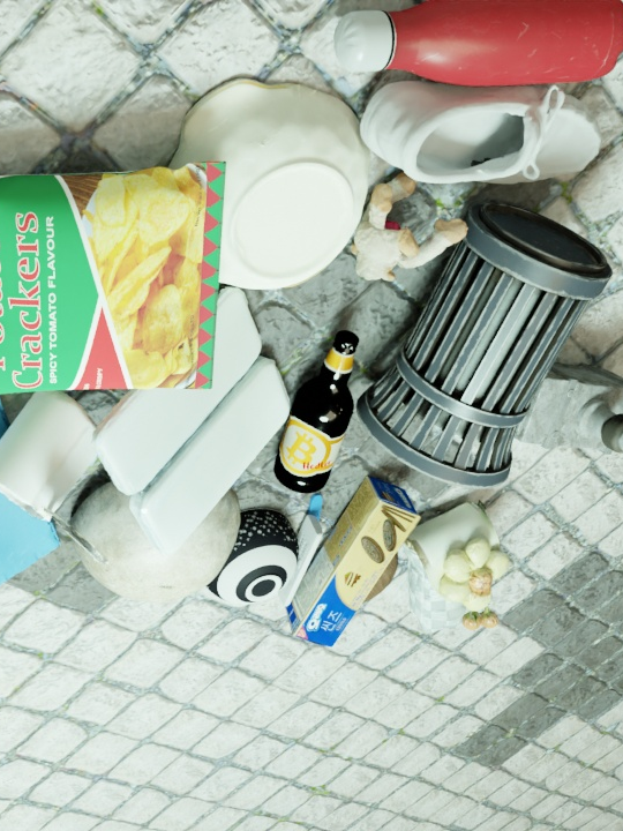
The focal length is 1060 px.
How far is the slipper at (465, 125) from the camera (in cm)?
89.7
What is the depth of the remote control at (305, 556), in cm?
123.0
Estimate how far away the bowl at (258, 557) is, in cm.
118.6
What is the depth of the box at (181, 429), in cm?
97.4
